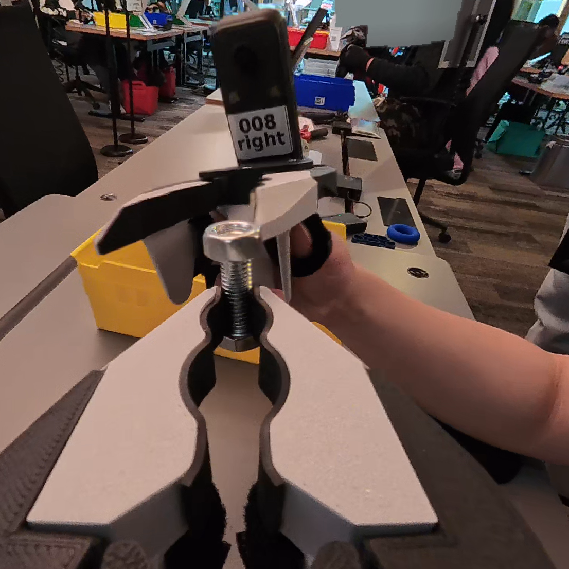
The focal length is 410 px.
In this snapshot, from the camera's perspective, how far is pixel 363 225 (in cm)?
91.2

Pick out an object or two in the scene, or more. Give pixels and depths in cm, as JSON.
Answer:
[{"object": "silver bolt", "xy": [235, 288], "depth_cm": 12.7}, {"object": "yellow bin", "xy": [117, 294], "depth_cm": 42.9}, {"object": "nut", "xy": [237, 342], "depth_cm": 13.1}]

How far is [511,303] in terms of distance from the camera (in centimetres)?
214.0

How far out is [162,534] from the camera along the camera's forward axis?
0.07 meters

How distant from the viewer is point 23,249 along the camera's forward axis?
59.6 cm

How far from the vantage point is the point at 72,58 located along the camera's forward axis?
13.471 feet

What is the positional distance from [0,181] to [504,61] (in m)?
2.12

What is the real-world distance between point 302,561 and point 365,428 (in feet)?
0.86

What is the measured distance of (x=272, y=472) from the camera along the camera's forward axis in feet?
0.23

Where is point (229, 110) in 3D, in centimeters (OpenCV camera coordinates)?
(-3.7, -10.9, 27.6)

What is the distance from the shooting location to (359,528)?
2.41 inches

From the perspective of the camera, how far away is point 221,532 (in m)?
0.29

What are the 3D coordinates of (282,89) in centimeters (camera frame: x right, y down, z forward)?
(-0.3, -11.5, 26.5)
